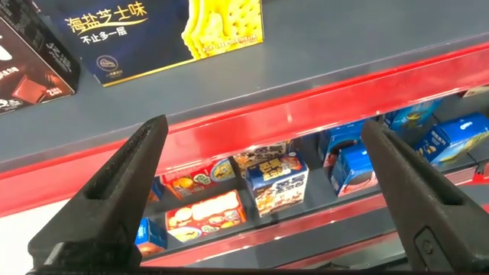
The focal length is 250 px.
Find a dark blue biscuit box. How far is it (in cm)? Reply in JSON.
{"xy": [454, 136], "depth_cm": 46.2}
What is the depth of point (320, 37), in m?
0.23
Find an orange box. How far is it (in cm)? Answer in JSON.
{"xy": [216, 213], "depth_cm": 48.7}
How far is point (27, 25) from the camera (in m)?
0.19
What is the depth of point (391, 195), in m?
0.10
